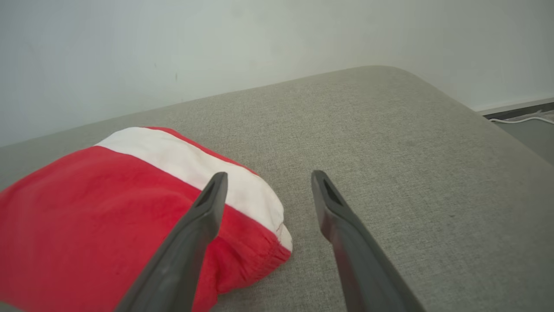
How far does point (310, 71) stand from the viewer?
513 millimetres

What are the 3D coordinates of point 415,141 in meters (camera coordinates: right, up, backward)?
(0.142, 0.013, -0.214)

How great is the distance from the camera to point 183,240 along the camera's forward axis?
6.8 centimetres

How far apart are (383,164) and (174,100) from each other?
497mm

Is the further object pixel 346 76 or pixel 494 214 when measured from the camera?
pixel 346 76

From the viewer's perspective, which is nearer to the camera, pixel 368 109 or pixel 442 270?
pixel 442 270

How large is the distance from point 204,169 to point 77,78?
0.518 meters

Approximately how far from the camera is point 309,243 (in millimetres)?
152

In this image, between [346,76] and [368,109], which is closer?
[368,109]

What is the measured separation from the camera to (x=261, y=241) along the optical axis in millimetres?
124

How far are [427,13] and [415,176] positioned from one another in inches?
18.73

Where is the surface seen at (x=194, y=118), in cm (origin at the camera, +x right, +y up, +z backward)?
(-11.6, 5.0, -29.8)

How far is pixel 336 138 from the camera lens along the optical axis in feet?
0.744

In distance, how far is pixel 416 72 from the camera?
0.545m

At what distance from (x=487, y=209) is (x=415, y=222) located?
2.32 inches

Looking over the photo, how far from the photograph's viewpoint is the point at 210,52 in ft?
1.508

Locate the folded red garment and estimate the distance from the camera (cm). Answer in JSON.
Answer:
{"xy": [130, 208], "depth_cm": 13.8}

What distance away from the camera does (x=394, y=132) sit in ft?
0.745
